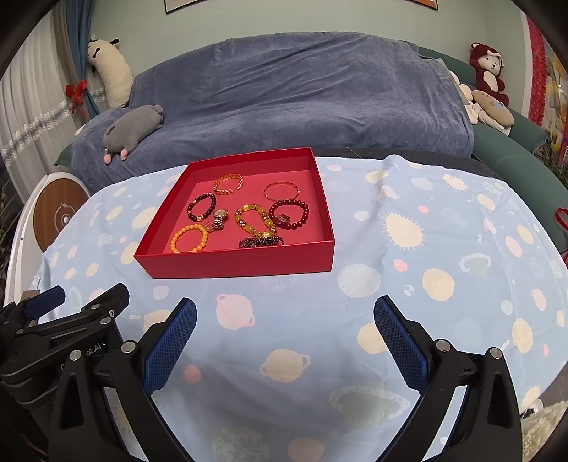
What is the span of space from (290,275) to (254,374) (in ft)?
0.384

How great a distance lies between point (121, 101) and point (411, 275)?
2.009 m

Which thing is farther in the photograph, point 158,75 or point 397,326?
point 158,75

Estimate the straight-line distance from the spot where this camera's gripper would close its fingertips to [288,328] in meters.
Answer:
0.091

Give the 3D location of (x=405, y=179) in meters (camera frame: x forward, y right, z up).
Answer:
(0.367, 0.232, 0.115)

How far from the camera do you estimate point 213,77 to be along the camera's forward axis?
40.72 inches

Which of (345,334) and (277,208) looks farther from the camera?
(277,208)

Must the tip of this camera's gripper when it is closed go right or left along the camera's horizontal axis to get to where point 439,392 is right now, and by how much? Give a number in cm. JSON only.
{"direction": "right", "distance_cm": 4.1}

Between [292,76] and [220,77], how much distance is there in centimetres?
44.0

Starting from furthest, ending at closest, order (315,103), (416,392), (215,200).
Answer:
(315,103)
(215,200)
(416,392)

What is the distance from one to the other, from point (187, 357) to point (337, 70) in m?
1.392

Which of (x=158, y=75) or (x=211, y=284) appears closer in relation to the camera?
(x=211, y=284)

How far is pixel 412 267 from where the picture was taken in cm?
23.4

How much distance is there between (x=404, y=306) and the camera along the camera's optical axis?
0.659ft

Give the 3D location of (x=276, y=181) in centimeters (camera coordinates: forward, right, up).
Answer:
(39.2, -1.6, 10.6)

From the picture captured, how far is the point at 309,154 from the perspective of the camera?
38.5cm

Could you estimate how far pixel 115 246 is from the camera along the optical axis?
317mm

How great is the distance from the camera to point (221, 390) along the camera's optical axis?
16.2 cm

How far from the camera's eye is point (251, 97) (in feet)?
3.410

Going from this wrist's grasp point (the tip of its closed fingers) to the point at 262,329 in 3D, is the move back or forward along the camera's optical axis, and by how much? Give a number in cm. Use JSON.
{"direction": "forward", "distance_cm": 7.7}

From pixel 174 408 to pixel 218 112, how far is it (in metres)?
1.325

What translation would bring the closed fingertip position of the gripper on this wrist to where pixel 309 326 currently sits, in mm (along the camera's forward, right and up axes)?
(74, 22, -49)

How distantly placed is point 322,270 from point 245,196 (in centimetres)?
19.9

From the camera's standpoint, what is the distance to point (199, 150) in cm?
85.5

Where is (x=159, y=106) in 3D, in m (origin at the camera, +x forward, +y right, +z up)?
(1.042, -0.801, 0.841)

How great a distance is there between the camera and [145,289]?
0.249m

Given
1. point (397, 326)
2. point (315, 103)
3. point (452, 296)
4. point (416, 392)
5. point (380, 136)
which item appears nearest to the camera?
point (397, 326)
